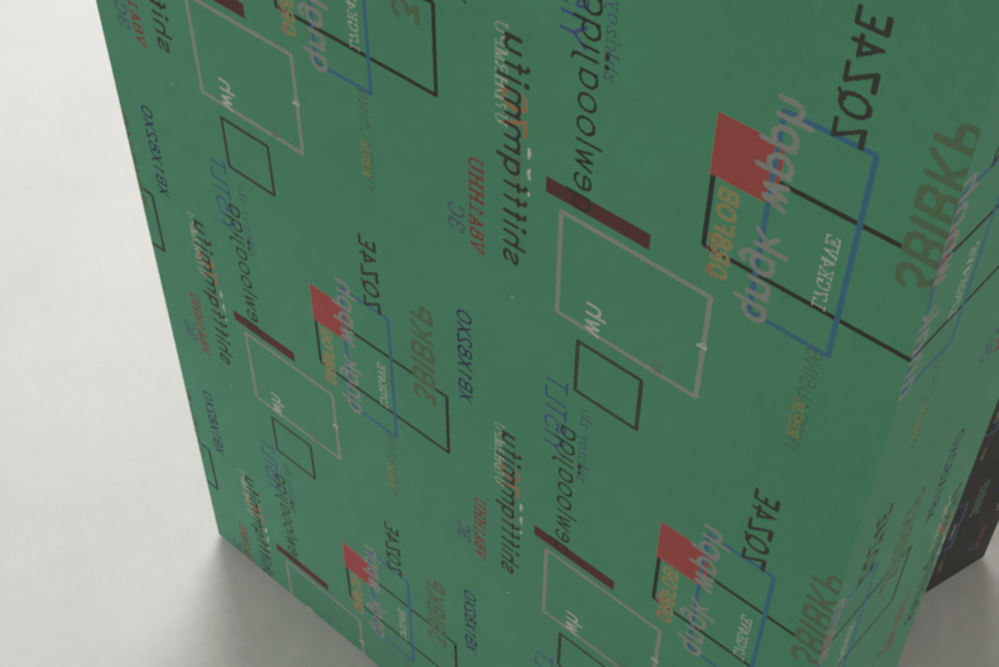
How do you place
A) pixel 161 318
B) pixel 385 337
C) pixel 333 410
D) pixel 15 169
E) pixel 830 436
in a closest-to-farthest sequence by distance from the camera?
pixel 830 436
pixel 385 337
pixel 333 410
pixel 161 318
pixel 15 169

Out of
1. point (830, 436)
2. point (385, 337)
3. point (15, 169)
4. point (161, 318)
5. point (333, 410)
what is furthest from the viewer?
point (15, 169)

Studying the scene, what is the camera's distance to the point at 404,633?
0.390 m

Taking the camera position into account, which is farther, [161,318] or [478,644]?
[161,318]

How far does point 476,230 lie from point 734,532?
7.0cm

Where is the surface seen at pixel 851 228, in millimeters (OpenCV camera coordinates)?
(48, -14, 198)

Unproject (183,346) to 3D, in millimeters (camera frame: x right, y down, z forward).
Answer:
(-83, 3, 384)

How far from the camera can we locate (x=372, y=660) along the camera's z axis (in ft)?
1.374

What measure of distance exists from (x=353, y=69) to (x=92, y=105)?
37.1 cm

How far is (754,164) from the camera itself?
204 mm

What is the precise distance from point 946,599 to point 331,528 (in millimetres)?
187

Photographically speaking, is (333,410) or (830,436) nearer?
(830,436)

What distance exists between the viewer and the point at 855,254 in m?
0.200

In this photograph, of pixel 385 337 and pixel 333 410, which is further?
pixel 333 410

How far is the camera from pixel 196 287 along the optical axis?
35.8 cm

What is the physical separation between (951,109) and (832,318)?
4.3cm

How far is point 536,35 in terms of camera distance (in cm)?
22.0

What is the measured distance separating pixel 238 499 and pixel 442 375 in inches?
5.65

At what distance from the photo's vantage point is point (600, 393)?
0.860 ft

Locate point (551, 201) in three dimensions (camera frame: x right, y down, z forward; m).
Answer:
(0.009, -0.022, 0.241)

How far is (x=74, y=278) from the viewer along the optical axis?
0.529m

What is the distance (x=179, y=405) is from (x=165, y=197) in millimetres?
158

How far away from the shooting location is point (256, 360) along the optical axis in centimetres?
35.8
